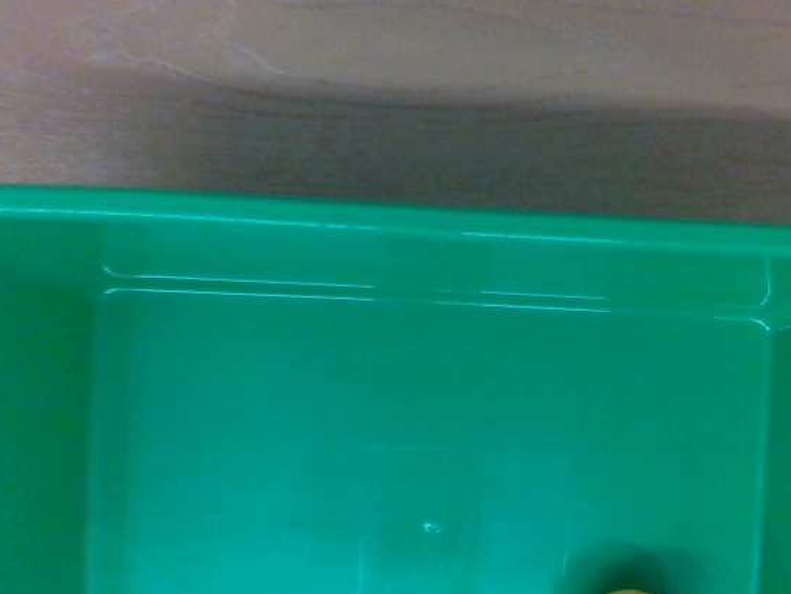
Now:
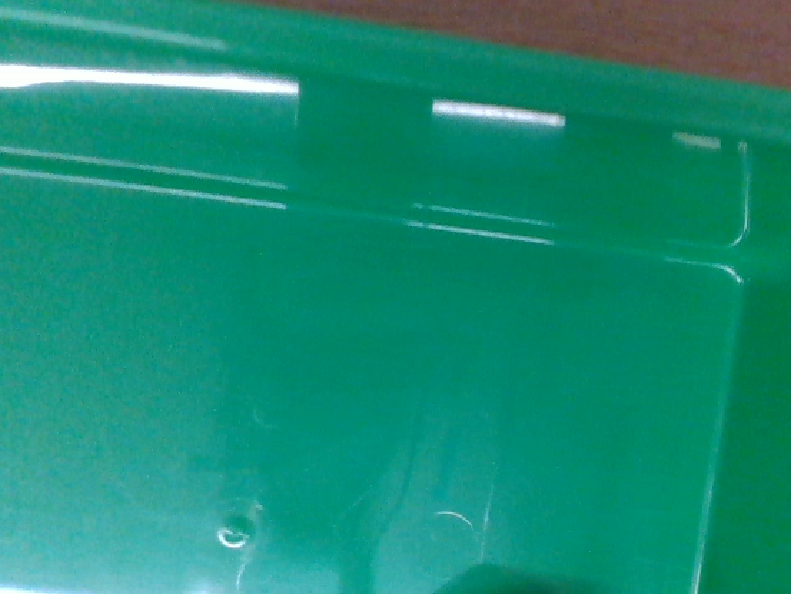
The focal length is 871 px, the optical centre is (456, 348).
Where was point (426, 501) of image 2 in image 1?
[562, 493]
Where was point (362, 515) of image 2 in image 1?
[519, 505]
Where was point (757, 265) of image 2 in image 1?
[782, 318]
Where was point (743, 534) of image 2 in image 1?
[786, 503]
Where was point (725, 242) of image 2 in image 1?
[754, 303]
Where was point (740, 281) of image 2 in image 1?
[769, 329]
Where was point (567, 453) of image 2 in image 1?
[657, 454]
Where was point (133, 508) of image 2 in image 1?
[370, 507]
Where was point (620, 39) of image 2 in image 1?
[669, 172]
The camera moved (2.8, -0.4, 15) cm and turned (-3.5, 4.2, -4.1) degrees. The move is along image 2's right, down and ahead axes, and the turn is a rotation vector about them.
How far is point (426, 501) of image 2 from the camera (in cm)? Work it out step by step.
In image 1: (562, 493)
Lens distortion: small
Without the rotation = (562, 493) rotated by (3.5, -4.2, 4.1) degrees = (489, 443)
Parallax in x = 489 - 426 = 63 px
Pixels from centre = 489 - 456 = 33 px
Depth = (focal length · move right - pixels from centre · move ahead) / parallax = (871 · 2.8 - 33 · 15) / 63 = (2438.8 - 495) / 63 = 1943.8 / 63 = 30.9 cm
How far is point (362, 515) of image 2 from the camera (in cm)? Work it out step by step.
In image 1: (519, 505)
Lens distortion: small
Without the rotation = (519, 505) rotated by (3.5, -4.2, 4.1) degrees = (445, 452)
Parallax in x = 445 - 362 = 83 px
Pixels from centre = 445 - 456 = -11 px
Depth = (focal length · move right - pixels from centre · move ahead) / parallax = (871 · 2.8 - (-11) · 15) / 83 = (2438.8 - (-165)) / 83 = 2603.8 / 83 = 31.4 cm
